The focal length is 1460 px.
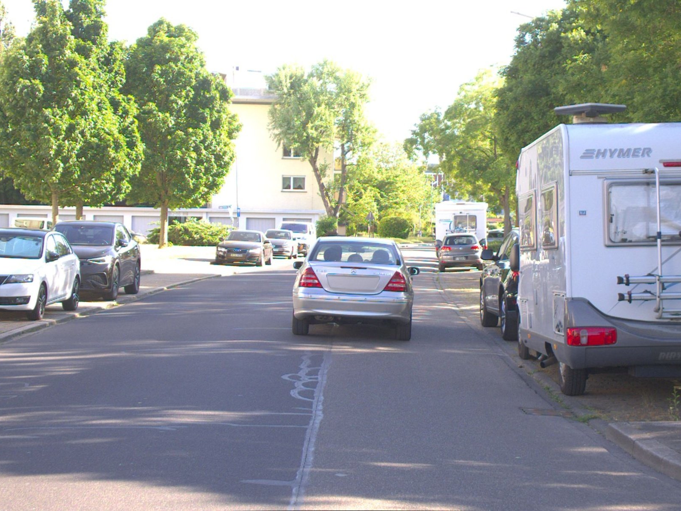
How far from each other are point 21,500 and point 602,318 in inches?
267

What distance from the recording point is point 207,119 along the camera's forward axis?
72.1 m

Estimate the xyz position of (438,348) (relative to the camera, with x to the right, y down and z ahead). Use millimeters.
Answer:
(1304, 1227, 19431)

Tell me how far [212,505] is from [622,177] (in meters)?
6.58

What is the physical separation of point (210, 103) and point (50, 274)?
4950 cm

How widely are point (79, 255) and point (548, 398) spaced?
517 inches

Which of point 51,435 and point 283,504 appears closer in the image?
point 283,504

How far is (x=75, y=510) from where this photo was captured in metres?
7.73

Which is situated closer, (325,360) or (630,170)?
(630,170)

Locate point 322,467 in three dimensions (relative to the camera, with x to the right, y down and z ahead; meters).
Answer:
(-0.12, 1.38, 9.53)

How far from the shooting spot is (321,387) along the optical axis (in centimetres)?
1418

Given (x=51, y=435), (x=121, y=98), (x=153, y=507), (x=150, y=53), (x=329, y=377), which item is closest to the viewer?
(x=153, y=507)

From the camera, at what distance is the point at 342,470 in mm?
9339

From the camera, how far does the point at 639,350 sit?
13317 millimetres

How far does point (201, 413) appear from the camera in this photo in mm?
11753

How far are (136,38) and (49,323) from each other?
51268mm

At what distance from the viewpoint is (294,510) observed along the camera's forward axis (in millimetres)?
7962

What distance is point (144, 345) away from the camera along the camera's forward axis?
61.3 ft

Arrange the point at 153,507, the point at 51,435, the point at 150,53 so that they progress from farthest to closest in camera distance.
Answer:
1. the point at 150,53
2. the point at 51,435
3. the point at 153,507

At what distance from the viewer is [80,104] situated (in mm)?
51738

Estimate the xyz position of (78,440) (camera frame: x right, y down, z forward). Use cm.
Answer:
(-184, 129, 1026)

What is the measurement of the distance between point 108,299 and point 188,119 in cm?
4269

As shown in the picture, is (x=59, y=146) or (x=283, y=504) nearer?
(x=283, y=504)
